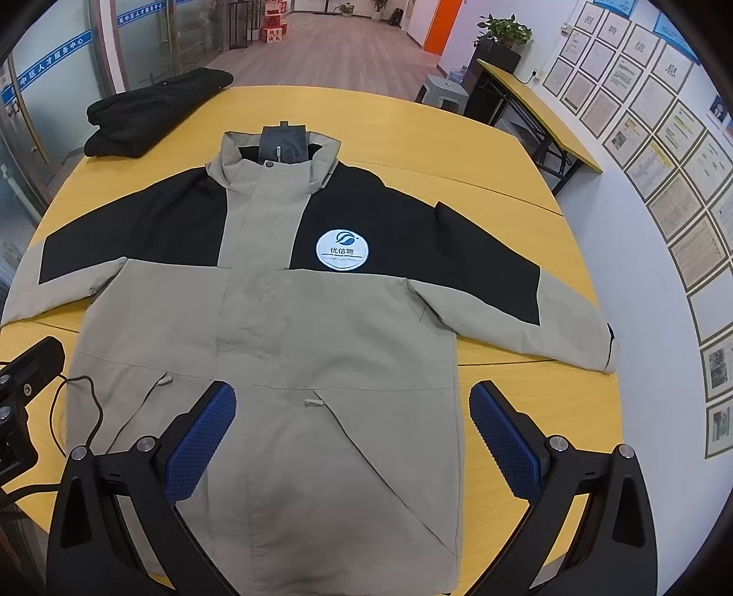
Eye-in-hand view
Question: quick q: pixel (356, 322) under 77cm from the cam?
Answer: yes

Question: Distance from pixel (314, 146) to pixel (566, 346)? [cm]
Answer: about 60.7cm

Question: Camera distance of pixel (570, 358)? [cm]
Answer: about 40.3cm

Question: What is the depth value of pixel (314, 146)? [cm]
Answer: about 47.2cm

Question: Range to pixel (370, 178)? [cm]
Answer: about 47.8cm

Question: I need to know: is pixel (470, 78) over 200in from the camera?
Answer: no

